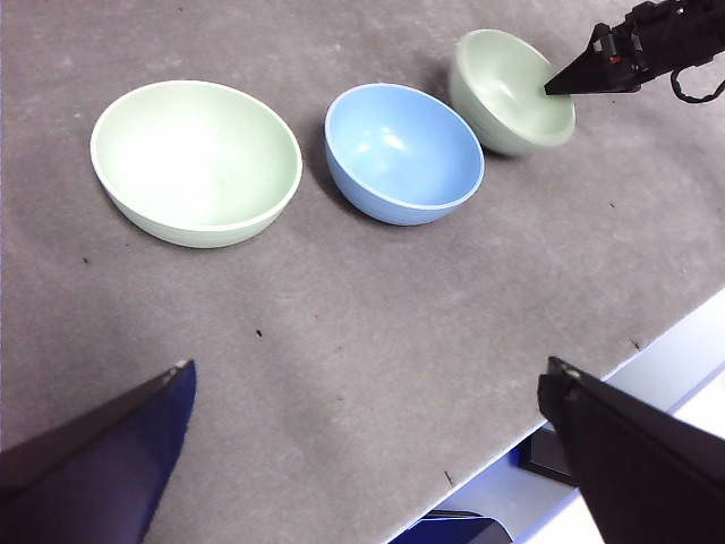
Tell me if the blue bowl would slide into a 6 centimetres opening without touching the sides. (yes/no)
No
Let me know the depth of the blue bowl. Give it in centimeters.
Approx. 47.5 centimetres
